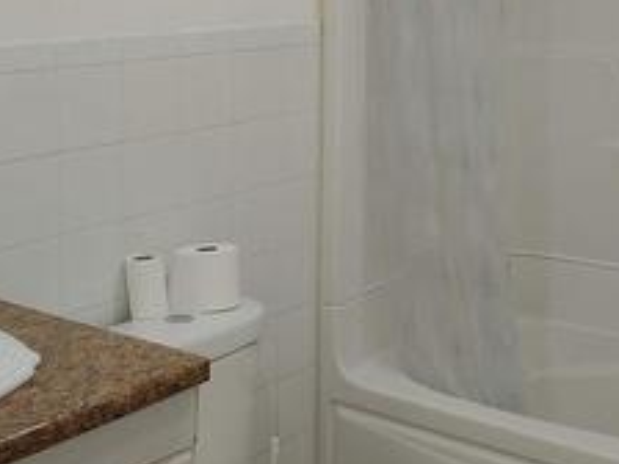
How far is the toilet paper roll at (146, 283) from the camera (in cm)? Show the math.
Endpoints: (143, 253), (147, 321)
Real span ≈ 13.2 cm
Span in the image = √((147 - 143)² + (321 - 253)²) = 68 px
Focal length ≈ 1160 px
Depth = focal length × real span / span in the image = 1160 × 13.2 / 68 = 225.2 cm
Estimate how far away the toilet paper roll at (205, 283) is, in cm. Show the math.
Endpoints: (206, 241), (206, 314)
Real span ≈ 14.5 cm
Span in the image = 314 - 241 = 73 px
Depth = focal length × real span / span in the image = 1160 × 14.5 / 73 = 230.4 cm
